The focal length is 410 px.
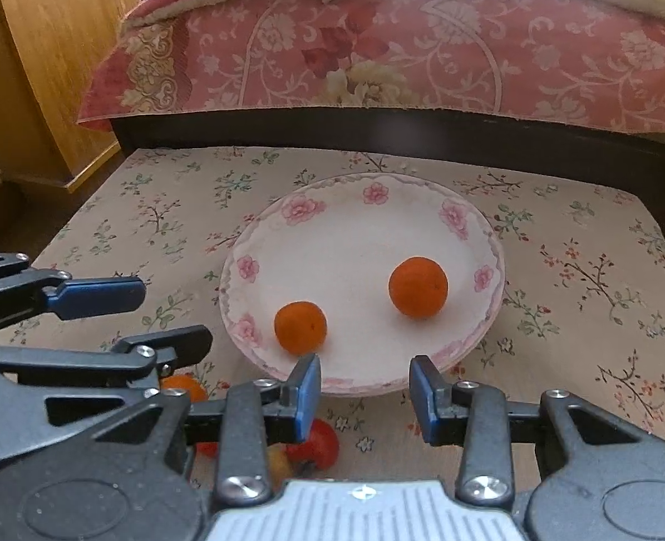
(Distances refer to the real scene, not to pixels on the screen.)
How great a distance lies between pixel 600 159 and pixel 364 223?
0.215m

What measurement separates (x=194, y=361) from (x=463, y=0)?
0.326 metres

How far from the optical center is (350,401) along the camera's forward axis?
23.5cm

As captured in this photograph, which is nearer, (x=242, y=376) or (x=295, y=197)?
(x=242, y=376)

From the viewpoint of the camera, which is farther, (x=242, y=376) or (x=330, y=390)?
(x=242, y=376)

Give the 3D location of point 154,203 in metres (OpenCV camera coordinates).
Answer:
(-0.185, -0.068, 0.399)

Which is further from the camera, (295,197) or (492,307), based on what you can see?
(295,197)

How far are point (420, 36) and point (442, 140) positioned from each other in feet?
0.314

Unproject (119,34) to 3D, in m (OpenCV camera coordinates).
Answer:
(-0.289, -0.309, 0.431)

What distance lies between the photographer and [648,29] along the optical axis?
0.722ft

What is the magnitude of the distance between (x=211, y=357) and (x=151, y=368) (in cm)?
13.5

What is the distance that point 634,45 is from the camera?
228 mm

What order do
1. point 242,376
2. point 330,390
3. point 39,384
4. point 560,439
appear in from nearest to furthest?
point 560,439 < point 39,384 < point 330,390 < point 242,376

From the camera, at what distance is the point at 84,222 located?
0.397 meters

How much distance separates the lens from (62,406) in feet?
0.319

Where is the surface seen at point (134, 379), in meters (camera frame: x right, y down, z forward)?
(-0.069, 0.038, 0.130)

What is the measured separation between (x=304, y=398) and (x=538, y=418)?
58 millimetres

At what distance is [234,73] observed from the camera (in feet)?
1.261

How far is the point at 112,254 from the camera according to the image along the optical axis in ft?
1.168

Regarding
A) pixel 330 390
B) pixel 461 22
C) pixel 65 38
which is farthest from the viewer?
pixel 65 38

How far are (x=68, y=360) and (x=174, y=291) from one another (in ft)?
0.661

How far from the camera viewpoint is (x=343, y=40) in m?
0.326

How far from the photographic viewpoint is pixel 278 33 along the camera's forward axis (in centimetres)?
34.3
